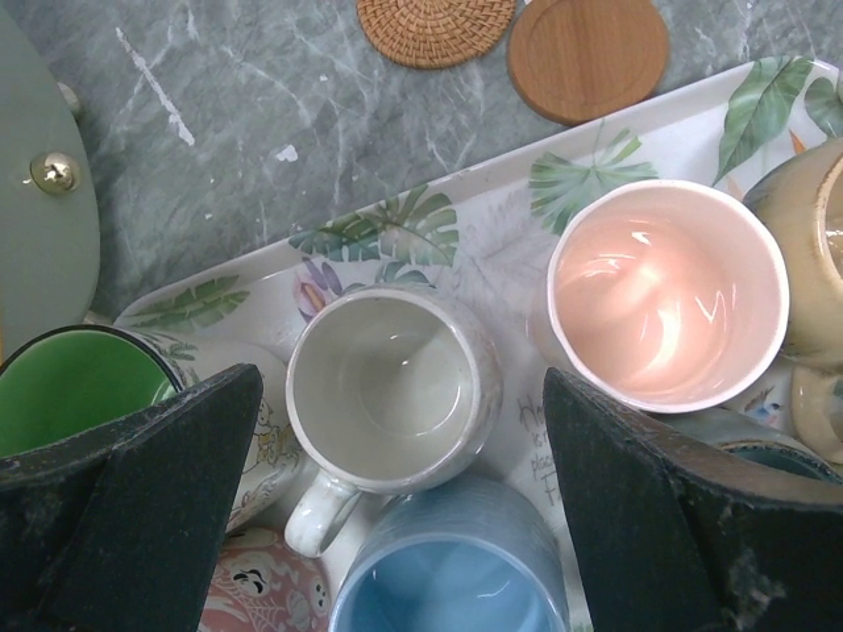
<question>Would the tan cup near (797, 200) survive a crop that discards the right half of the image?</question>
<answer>no</answer>
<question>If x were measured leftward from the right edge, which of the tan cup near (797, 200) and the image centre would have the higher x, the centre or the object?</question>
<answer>the centre</answer>
